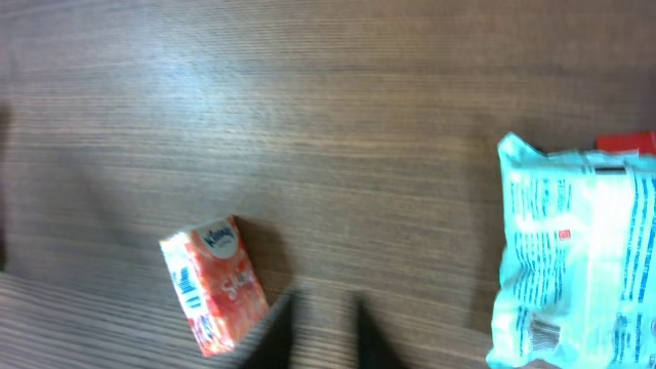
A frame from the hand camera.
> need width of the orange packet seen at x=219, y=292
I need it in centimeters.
4.9 cm
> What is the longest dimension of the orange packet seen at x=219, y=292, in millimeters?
71 mm
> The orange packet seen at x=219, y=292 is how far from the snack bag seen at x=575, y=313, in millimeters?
185 mm
